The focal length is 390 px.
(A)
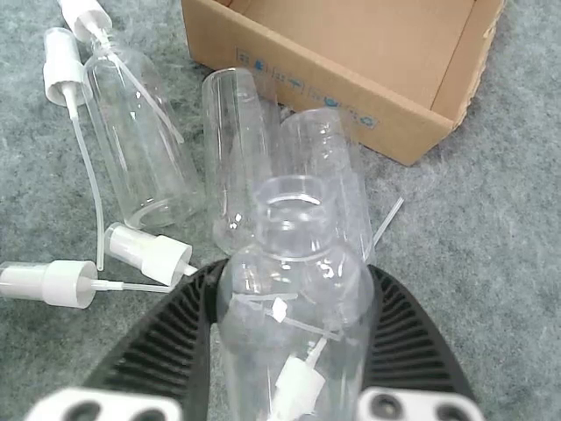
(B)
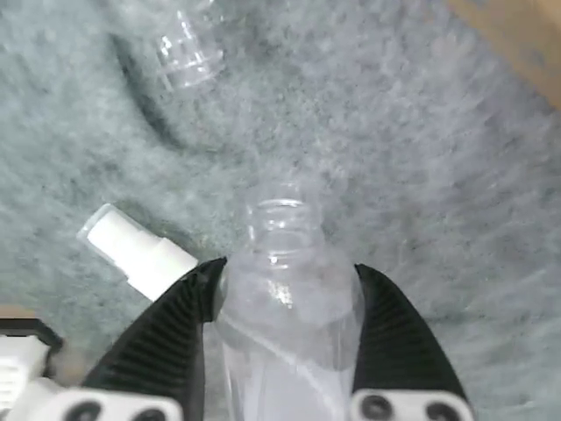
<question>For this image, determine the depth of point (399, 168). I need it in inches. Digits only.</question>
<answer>5.8</answer>
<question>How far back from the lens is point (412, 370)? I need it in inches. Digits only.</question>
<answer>3.4</answer>
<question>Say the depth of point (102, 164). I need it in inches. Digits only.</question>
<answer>5.9</answer>
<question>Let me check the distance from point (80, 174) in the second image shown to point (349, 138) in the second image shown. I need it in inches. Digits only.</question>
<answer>4.1</answer>
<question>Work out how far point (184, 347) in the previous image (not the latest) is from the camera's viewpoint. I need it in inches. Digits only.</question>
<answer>3.8</answer>
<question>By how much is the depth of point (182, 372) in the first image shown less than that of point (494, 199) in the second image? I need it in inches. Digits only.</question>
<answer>2.5</answer>
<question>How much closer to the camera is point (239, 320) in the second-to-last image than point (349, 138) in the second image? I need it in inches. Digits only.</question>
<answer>1.1</answer>
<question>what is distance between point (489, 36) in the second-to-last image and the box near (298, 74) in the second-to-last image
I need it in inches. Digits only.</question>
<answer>4.2</answer>
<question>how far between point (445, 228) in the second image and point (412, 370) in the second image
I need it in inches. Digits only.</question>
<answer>3.4</answer>
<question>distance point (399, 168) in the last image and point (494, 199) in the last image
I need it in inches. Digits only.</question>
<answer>1.6</answer>
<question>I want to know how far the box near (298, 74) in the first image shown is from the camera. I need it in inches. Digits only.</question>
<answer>8.4</answer>
